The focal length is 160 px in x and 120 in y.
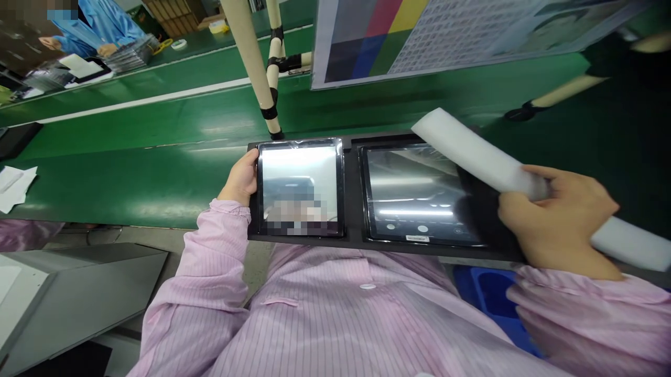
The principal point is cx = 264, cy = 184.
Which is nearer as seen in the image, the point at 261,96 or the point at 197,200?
the point at 261,96

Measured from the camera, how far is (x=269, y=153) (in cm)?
32.3

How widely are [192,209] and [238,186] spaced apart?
20.0cm

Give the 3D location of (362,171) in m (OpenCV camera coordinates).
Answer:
(0.199, -0.036, 0.332)

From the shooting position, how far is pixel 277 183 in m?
0.32

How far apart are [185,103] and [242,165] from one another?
19.85 inches

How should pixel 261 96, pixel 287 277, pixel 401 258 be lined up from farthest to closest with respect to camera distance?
pixel 401 258 → pixel 261 96 → pixel 287 277

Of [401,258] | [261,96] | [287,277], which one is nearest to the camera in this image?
[287,277]

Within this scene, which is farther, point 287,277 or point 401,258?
point 401,258

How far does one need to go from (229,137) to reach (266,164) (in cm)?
23.7

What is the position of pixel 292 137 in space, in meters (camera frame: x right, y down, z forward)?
(0.075, -0.166, 0.432)

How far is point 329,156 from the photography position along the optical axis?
302 millimetres

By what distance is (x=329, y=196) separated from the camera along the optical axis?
0.30m

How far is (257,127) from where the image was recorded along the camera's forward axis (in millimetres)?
492

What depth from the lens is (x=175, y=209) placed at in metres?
0.44

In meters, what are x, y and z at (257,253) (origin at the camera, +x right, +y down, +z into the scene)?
(-0.040, 0.595, 1.053)

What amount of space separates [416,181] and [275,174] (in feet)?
0.86

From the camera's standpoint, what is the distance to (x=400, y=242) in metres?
0.28

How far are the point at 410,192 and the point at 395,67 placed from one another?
26.0 cm

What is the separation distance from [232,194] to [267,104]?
23.7cm

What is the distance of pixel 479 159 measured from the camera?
0.24 metres

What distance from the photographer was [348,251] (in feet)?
1.07
